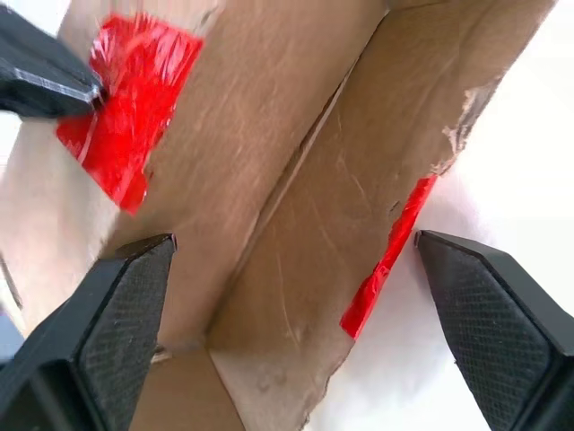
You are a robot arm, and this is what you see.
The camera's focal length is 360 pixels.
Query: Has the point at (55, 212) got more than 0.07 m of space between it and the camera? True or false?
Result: True.
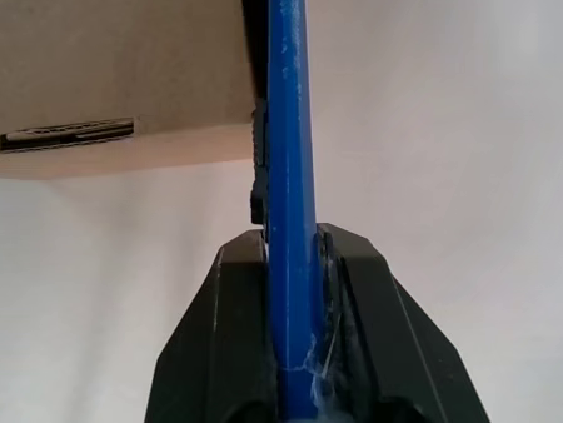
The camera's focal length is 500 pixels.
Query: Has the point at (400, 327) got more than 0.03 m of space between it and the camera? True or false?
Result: True.
